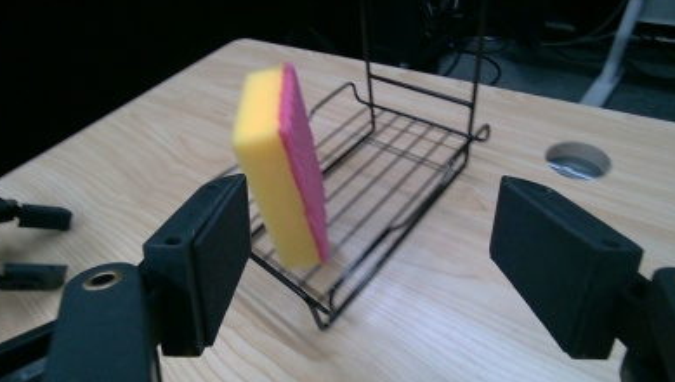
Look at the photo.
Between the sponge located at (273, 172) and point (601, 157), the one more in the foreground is the sponge located at (273, 172).
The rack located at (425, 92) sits 32.0cm from the camera.
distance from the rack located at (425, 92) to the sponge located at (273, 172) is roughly 18.7cm
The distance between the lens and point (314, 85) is 48.7cm.
